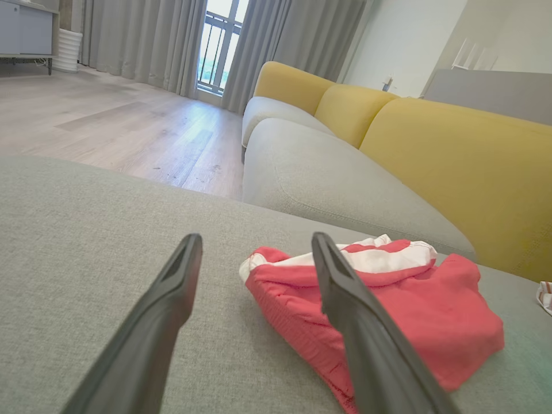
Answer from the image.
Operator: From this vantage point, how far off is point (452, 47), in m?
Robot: 1.675 metres.
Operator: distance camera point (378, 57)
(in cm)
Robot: 252.5 centimetres.
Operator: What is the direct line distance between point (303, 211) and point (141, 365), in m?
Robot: 0.551 metres.
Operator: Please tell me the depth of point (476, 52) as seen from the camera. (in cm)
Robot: 165.8 centimetres.
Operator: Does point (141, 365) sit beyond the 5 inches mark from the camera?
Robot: No.
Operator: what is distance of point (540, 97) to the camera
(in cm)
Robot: 106.5 centimetres.
